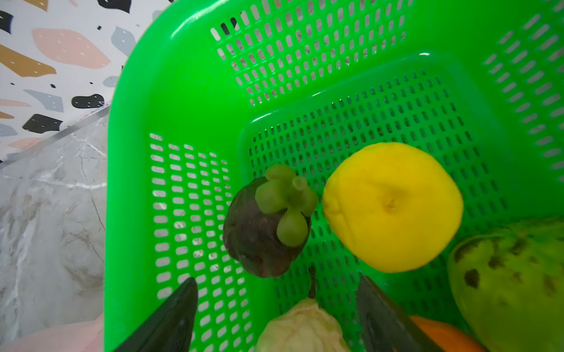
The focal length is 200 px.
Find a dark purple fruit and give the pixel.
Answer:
(263, 232)

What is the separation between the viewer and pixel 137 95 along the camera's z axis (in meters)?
0.120

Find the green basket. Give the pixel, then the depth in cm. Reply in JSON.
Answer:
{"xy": [182, 91], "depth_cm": 13.8}

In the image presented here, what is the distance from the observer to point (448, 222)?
9.0 cm

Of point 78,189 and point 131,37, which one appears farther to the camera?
point 78,189

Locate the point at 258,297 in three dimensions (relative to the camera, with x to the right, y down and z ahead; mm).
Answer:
(-19, 89, 156)

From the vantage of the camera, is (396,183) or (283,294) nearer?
(396,183)

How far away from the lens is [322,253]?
0.508 ft

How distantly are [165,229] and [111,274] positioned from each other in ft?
0.094

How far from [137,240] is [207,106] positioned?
0.101 meters

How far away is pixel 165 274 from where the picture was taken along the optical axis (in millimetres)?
105

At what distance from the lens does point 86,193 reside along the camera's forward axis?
0.255 meters

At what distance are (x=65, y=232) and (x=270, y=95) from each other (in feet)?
1.027

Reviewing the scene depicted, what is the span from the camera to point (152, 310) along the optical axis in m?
0.096

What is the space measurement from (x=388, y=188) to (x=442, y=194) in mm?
22

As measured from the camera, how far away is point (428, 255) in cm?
9.4

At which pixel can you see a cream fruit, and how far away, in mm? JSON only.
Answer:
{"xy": [302, 329], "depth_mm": 115}

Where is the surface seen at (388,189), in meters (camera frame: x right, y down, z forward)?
(0.050, 0.006, 0.094)

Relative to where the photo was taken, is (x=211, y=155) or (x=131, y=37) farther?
(x=131, y=37)

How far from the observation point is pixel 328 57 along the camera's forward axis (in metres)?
0.154
